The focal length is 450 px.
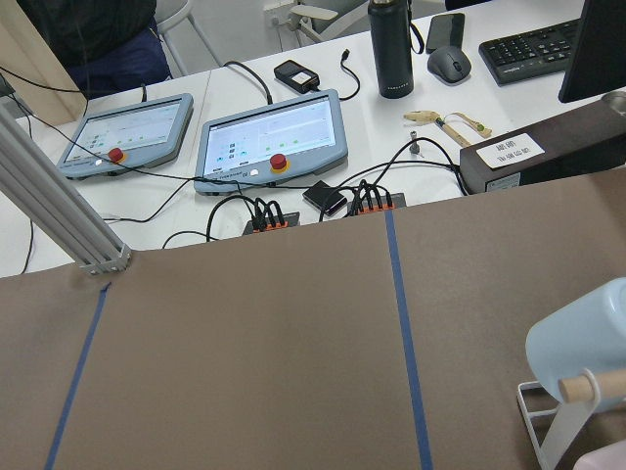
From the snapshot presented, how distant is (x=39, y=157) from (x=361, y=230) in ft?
1.265

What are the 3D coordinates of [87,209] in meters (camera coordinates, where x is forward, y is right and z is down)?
(0.571, -0.286, -0.031)

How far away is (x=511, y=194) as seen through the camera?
562 mm

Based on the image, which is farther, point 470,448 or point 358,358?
point 358,358

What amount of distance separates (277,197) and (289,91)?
336mm

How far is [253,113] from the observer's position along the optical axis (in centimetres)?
94.9

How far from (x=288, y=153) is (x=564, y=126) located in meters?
0.452

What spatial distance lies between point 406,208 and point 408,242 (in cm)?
5.6

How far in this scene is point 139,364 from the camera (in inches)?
21.15

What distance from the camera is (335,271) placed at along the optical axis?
55.4 centimetres

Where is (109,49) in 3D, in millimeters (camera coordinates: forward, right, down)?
(1393, -633, -568)

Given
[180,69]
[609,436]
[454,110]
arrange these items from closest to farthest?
[609,436], [454,110], [180,69]

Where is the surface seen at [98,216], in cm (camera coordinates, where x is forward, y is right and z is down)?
(58.9, -28.1, -2.2)

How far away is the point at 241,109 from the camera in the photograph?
1.027 metres

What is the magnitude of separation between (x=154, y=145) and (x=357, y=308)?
659mm

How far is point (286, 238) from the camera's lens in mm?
607

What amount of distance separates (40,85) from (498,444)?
1.231 m

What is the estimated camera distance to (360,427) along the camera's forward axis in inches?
17.02

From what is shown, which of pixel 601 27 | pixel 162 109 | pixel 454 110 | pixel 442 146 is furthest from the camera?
pixel 162 109

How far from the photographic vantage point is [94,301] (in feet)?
2.027

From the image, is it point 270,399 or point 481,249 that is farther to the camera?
point 481,249

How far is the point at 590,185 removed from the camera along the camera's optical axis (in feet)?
1.778

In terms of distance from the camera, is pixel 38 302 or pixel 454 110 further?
pixel 454 110
